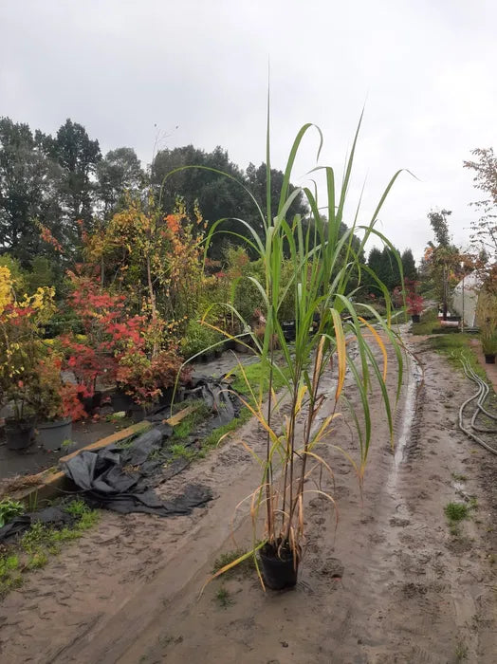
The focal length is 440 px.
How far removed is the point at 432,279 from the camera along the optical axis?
16.2m

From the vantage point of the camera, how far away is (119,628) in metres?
2.05

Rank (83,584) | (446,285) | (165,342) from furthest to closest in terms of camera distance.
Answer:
1. (446,285)
2. (165,342)
3. (83,584)

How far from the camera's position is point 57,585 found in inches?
93.5

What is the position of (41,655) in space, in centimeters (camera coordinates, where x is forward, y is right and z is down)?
(191, -91, 142)

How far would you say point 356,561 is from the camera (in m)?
2.49

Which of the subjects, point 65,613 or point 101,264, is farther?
point 101,264

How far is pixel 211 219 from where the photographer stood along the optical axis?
25938 millimetres

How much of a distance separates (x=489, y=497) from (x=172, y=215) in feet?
15.2

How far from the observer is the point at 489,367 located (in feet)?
25.5

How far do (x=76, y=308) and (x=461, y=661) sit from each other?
5.20 metres

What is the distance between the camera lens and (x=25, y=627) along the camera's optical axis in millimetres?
2076

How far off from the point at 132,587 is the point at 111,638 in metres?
0.36

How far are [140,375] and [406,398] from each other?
370 cm

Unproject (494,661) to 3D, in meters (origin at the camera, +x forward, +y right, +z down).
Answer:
(1.76, 1.00, 1.33)

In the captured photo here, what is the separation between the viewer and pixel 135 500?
331 cm

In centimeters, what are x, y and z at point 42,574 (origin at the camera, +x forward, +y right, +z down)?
(247, -117, 137)

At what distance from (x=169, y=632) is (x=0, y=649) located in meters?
0.75

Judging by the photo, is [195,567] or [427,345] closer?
[195,567]

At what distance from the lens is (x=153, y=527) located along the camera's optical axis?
2.98 meters

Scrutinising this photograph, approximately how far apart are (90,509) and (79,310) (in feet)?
9.10

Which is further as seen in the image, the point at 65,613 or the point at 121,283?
the point at 121,283

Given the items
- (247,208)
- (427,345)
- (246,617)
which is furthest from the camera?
(247,208)
